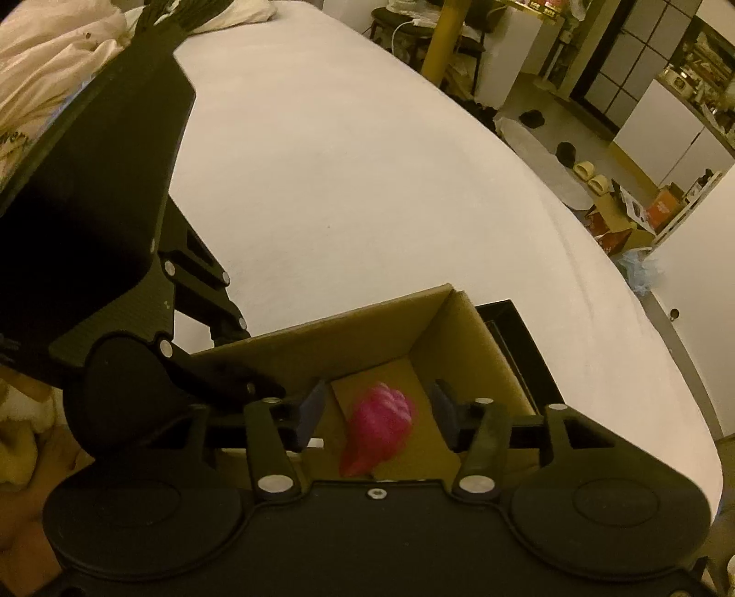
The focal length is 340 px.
- Tell me if point (x=459, y=207) is nearer to the camera than 300 millimeters. Write 1 for yes and 0 for no.
- 0
- Please determine how far apart point (x=459, y=207) and point (x=448, y=79) are.
- 1392 millimeters
- Point (x=653, y=346) is how far from point (x=366, y=378)?
- 427 millimeters
- Next, the distance between point (x=241, y=102) and point (x=222, y=59).
- 267 millimeters
